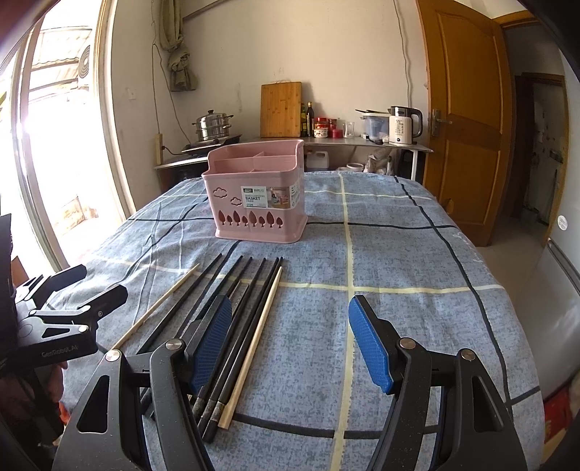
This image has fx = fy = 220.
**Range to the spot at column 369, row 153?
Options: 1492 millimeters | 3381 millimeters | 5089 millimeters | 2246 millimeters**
1492 millimeters

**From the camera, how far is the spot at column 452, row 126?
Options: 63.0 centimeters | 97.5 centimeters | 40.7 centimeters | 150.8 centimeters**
97.5 centimeters

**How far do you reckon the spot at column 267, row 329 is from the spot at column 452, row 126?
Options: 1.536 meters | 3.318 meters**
1.536 meters

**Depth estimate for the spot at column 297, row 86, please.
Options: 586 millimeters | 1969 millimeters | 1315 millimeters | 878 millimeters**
1315 millimeters

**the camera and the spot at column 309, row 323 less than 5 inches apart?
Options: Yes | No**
No

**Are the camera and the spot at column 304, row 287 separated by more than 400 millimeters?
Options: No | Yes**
No

